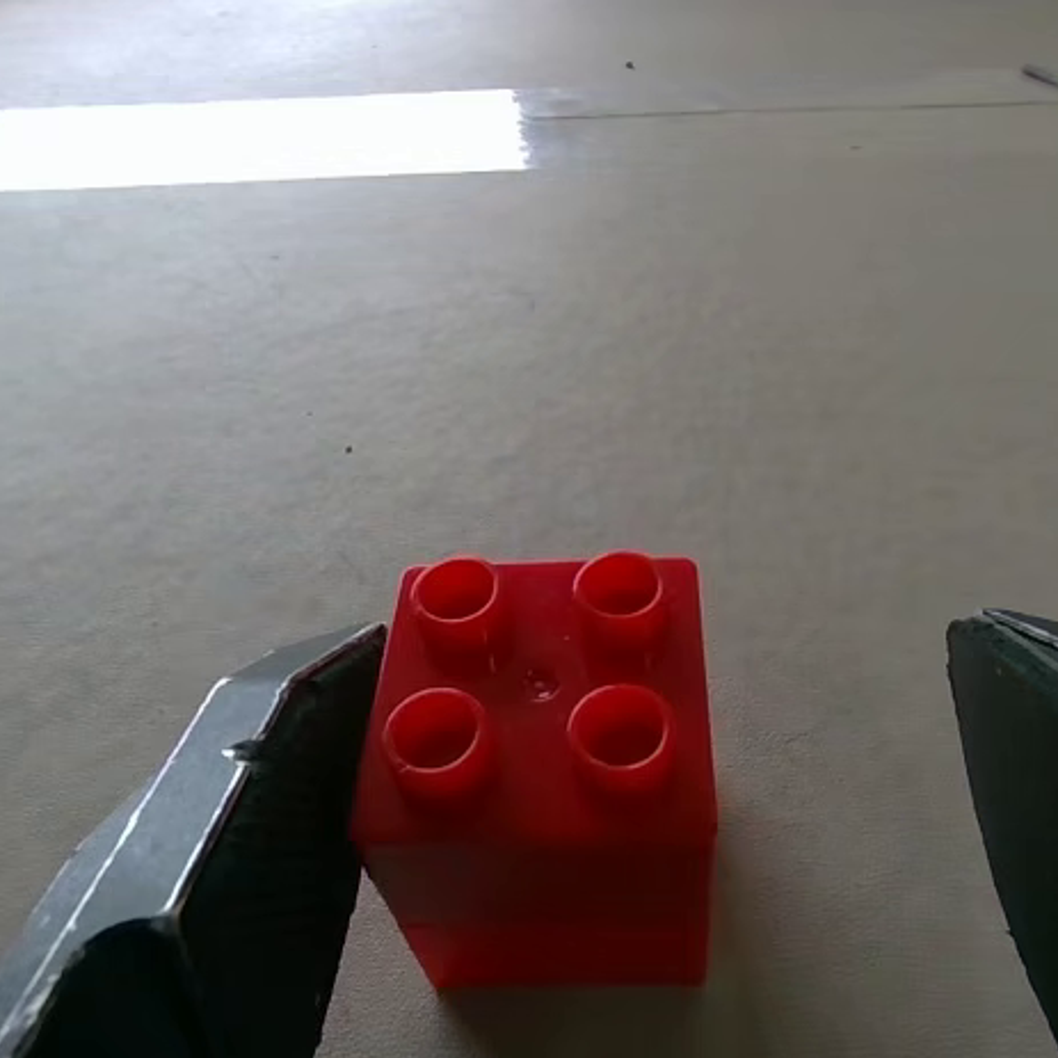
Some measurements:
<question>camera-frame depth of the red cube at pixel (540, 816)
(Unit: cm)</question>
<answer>I'd say 7.6 centimeters.</answer>
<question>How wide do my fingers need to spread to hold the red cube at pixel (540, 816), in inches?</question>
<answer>1.2 inches, roughly.</answer>
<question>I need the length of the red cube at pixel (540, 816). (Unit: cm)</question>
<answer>Around 4.7 centimeters, longest side.</answer>
